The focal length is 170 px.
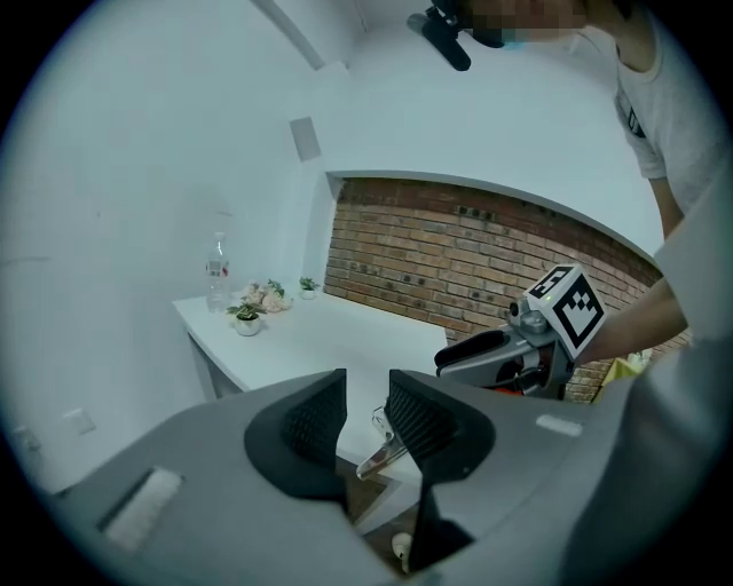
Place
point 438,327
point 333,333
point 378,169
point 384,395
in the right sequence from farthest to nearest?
1. point 378,169
2. point 438,327
3. point 333,333
4. point 384,395

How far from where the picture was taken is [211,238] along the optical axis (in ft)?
1.70

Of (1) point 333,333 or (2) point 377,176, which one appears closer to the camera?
(1) point 333,333

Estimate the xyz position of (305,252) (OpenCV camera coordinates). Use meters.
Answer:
(-0.329, -0.195, 0.862)

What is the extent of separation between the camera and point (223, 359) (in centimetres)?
25.1

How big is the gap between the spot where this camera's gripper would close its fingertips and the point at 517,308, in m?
0.18

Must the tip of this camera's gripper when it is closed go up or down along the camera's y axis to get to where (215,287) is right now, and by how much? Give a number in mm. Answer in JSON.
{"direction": "up", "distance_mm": 58}

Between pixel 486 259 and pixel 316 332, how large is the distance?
0.83 meters

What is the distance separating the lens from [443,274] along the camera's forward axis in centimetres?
83.0

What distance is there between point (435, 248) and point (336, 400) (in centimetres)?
86.6

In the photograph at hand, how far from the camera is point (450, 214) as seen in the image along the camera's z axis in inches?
30.85

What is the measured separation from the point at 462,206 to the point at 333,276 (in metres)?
0.81

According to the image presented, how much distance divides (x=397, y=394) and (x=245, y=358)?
320mm

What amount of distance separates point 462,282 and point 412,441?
0.87 metres

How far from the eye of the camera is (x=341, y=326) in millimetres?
518

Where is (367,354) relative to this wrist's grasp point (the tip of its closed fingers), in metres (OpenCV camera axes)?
(-0.011, 0.103, 0.290)

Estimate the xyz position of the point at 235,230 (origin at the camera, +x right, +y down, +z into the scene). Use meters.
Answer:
(-0.562, -0.250, 0.605)

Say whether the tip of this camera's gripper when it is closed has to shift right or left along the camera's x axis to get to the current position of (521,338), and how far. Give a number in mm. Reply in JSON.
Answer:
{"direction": "right", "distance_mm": 156}

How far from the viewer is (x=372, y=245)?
935 millimetres

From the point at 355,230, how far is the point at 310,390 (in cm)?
96.6

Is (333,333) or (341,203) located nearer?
(333,333)

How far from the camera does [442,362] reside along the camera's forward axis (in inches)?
8.13

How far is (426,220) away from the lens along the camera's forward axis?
827 mm

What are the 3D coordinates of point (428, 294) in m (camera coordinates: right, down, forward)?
(0.315, 0.027, 0.866)

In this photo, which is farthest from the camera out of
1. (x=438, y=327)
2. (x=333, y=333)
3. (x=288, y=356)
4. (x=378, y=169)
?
(x=378, y=169)

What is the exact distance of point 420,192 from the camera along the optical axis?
81.6 cm

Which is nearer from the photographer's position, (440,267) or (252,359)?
(252,359)
